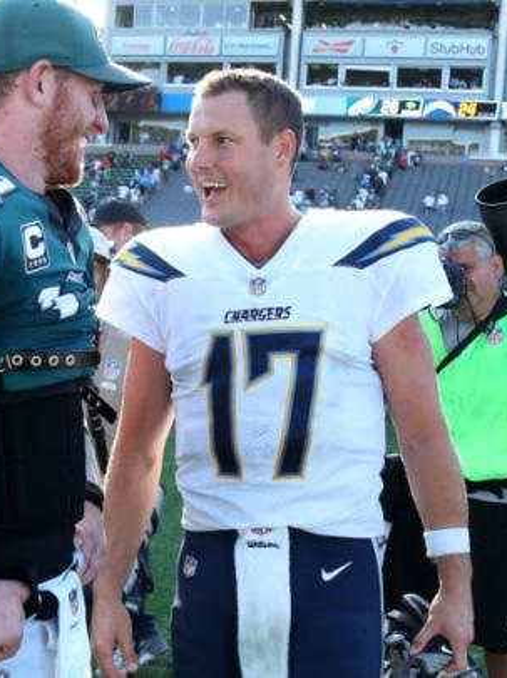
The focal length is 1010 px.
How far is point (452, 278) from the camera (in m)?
3.68
